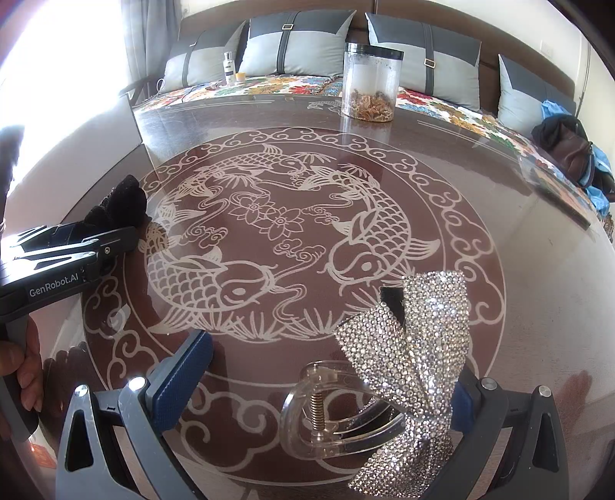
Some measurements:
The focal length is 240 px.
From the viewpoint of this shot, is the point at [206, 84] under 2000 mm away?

yes

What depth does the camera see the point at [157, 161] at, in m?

0.24 m

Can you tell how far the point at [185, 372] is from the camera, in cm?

8 cm

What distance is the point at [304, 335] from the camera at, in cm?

12 cm

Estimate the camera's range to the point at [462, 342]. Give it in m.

0.06 m

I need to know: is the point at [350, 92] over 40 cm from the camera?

no

